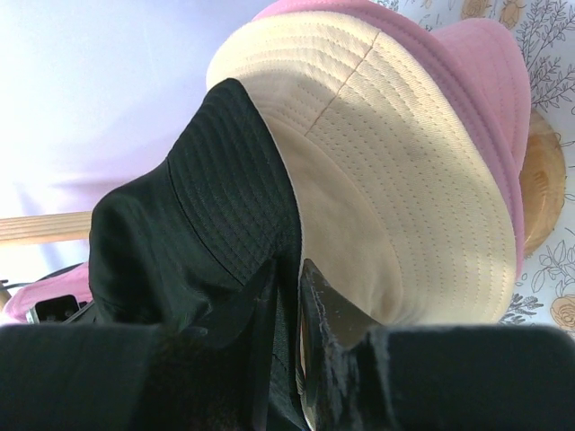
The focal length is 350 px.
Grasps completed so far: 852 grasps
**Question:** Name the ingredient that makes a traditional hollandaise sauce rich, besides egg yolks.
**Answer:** Butter

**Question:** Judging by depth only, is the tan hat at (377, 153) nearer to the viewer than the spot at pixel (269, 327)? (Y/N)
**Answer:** N

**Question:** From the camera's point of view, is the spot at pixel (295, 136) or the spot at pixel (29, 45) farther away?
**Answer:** the spot at pixel (29, 45)

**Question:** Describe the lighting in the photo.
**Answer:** Bright and fairly even

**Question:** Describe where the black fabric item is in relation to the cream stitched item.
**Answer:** The black fabric item is next to the cream stitched item, partly covering it.

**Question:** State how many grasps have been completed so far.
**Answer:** 852 grasps have been completed so far.

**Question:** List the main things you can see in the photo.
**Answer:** Cream hat, pink fabric items, black fabric item, wooden pieces, patterned surface, dark gripper

